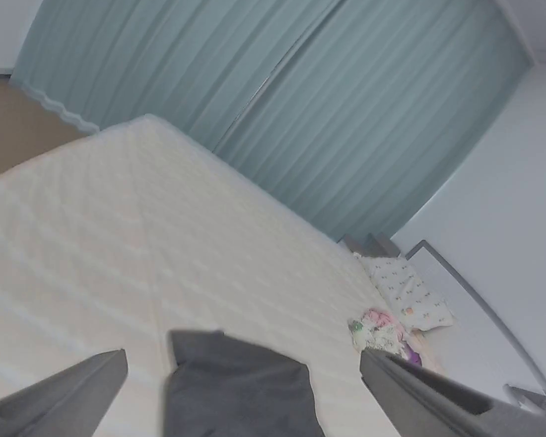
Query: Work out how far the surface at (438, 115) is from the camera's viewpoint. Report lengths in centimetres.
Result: 178.8 centimetres.
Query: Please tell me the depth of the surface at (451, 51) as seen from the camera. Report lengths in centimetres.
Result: 157.0 centimetres.
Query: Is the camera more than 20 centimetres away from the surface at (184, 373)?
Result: Yes.
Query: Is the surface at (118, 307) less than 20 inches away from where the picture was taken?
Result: Yes.
